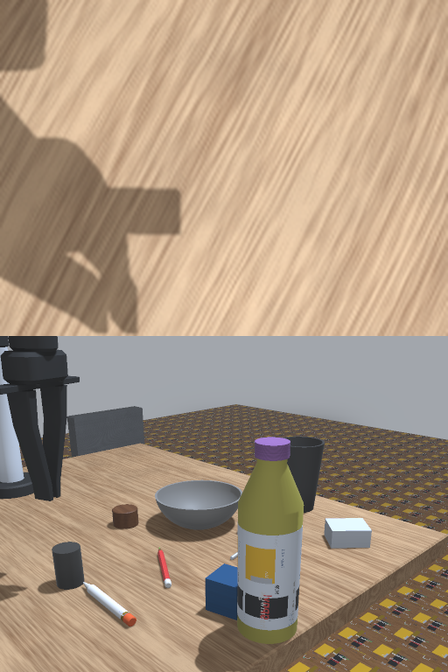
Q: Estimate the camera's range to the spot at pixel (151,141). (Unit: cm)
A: Around 25.6 cm.
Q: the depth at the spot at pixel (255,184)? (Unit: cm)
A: Around 25.6 cm.
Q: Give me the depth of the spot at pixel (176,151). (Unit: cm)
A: Around 25.6 cm.
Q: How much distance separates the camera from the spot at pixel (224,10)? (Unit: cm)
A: Around 27.0 cm.
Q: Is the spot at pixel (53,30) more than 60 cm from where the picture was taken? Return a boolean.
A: False
